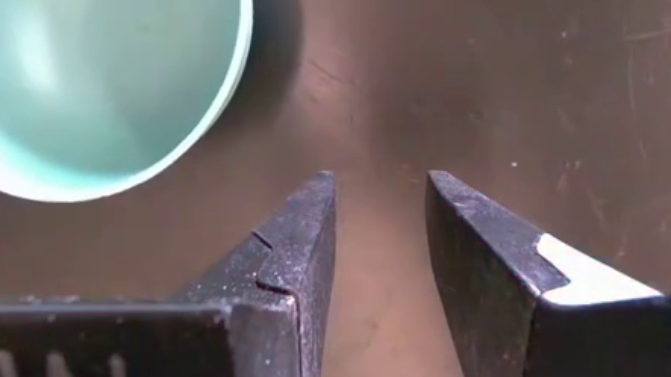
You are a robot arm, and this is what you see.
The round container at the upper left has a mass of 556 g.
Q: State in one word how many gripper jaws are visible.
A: Two
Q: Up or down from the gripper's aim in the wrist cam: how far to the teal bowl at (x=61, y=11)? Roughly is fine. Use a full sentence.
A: To line the gripper up with the teal bowl at (x=61, y=11) in its own frame, it must move 2 centimeters up.
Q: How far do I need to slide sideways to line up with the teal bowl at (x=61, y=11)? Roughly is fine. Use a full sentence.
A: The TCP must translate sideways to align with the teal bowl at (x=61, y=11), by 16 centimeters to the left.
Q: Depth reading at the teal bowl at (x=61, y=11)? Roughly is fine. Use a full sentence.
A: Looking through the camera, the teal bowl at (x=61, y=11) is about 25 centimeters away.
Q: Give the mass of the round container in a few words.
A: 556 g
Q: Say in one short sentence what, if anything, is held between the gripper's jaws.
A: The gripper's jaws are open and holding nothing.
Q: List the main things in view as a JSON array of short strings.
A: ["pale teal round container", "dark gripper jaws", "brown scratched surface"]
